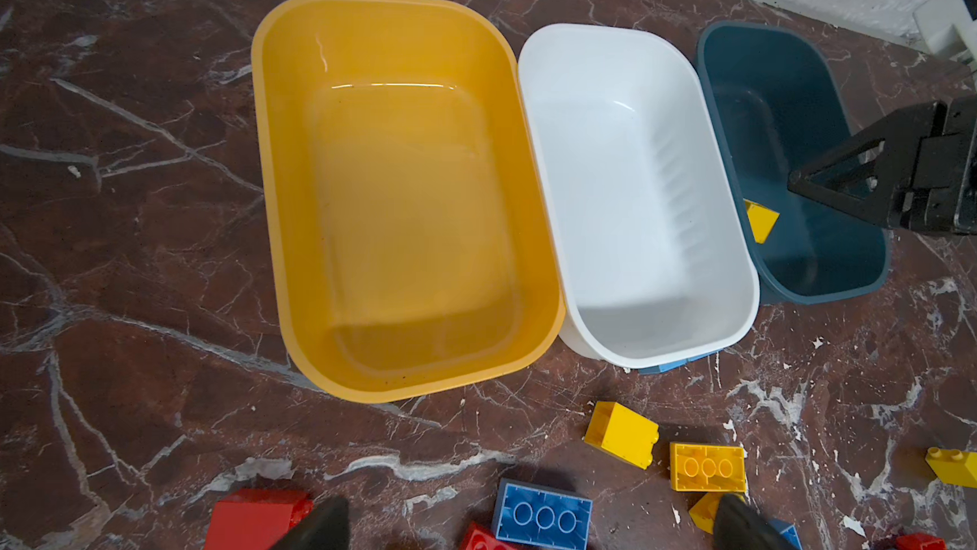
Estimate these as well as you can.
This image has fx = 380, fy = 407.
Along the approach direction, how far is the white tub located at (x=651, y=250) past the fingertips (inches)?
10in

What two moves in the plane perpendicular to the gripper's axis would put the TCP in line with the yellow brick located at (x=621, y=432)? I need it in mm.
right by 68mm and down by 114mm

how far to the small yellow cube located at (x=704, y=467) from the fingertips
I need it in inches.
10in

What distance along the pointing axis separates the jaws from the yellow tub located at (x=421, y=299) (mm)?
191mm

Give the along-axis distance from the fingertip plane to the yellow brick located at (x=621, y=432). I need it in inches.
6in

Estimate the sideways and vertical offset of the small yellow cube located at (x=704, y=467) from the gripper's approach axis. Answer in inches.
right by 6in and down by 6in

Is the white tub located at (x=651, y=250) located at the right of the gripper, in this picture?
yes

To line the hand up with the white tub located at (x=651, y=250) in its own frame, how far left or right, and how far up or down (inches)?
right by 4in and down by 1in

